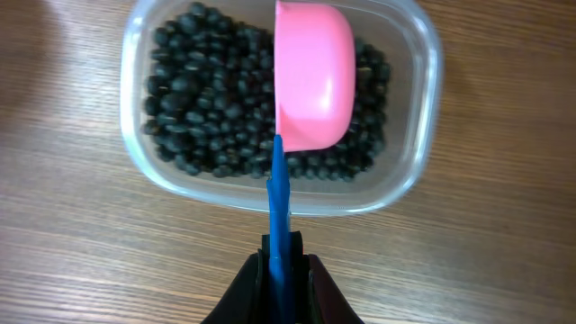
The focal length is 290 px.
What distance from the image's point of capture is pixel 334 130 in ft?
0.435

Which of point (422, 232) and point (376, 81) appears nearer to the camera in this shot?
point (376, 81)

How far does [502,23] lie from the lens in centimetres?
21.0

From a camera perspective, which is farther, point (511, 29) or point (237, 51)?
point (511, 29)

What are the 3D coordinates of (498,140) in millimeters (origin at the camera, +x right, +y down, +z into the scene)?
(162, -16, 219)

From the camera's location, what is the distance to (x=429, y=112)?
5.73 inches

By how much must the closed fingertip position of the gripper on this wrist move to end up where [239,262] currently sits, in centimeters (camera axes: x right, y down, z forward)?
(-3.6, 4.6, 13.9)

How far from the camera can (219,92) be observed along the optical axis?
169mm

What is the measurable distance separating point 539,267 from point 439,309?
0.278 ft

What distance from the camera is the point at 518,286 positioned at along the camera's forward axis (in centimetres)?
23.2

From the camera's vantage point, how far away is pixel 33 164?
0.228m

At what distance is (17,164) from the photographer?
22.8cm

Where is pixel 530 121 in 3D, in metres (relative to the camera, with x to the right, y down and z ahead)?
(0.185, -0.031, 0.217)

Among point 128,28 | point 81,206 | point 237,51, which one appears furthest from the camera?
point 81,206

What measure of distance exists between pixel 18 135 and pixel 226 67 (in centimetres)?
18.5

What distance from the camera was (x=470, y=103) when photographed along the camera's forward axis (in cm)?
21.6

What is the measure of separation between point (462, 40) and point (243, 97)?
6.54 inches

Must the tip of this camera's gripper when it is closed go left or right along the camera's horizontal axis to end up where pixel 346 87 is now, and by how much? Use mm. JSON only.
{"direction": "right", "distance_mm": 27}

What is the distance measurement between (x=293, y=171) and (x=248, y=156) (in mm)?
30

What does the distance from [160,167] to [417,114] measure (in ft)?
0.450

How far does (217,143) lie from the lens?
16.8 cm

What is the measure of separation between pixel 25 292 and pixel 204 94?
236mm

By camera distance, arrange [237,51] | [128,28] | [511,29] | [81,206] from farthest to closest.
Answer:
[81,206], [511,29], [237,51], [128,28]

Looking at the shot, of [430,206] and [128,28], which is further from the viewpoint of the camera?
[430,206]

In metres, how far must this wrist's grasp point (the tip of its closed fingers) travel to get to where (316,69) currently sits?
0.080

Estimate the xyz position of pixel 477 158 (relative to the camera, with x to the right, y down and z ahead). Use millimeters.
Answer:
(147, -2, 221)

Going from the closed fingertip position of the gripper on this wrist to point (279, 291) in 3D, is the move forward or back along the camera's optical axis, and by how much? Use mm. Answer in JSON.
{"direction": "back", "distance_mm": 19}
